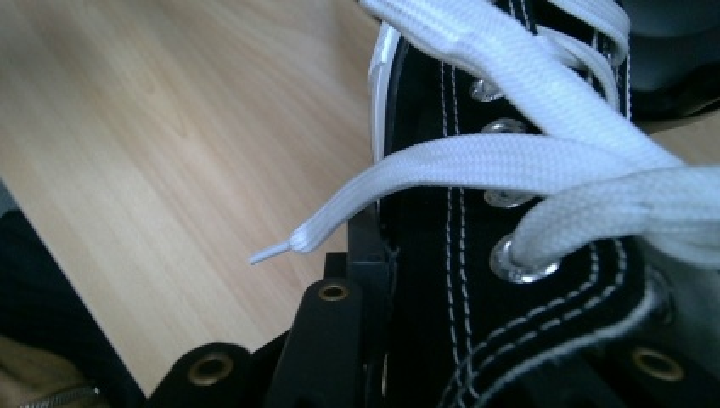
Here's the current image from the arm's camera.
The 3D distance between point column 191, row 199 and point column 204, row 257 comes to 44 mm.
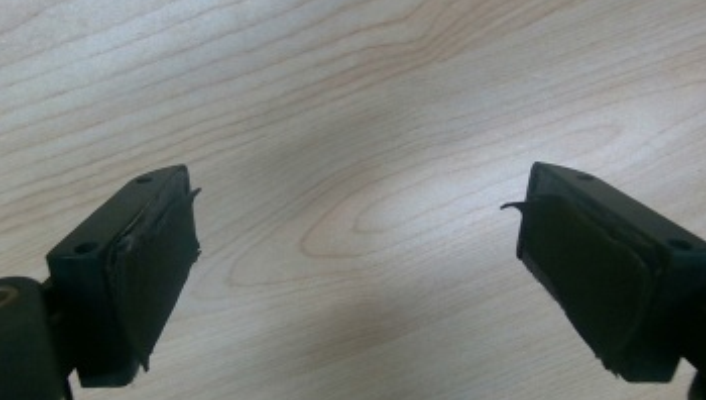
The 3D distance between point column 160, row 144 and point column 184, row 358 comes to 83 mm.
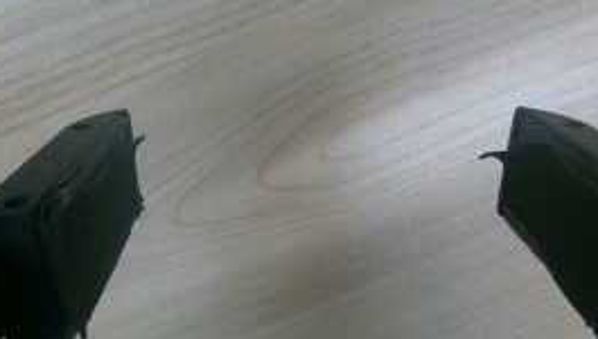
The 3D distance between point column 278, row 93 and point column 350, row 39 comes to 28 mm.
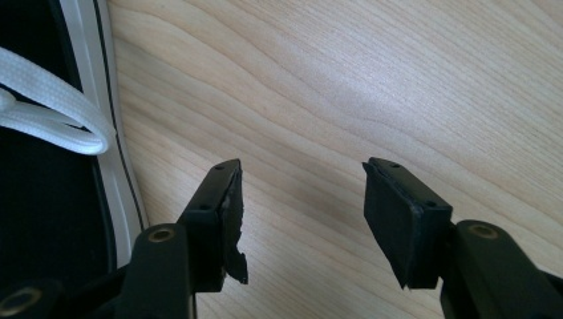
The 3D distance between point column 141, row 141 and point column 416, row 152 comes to 137 mm.
